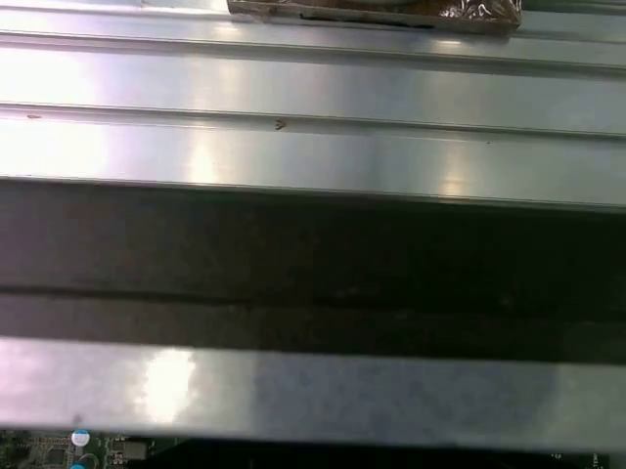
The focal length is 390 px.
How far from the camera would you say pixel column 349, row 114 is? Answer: The camera is separated from pixel column 349, row 114 by 21.1 cm.
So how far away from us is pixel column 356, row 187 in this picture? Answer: Pixel column 356, row 187 sits 21.2 cm from the camera.
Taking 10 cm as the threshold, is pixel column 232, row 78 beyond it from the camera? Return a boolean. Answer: true
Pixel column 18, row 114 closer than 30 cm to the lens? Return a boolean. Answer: true
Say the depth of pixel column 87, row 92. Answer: Along the camera's viewing axis, pixel column 87, row 92 is 20.9 cm out.
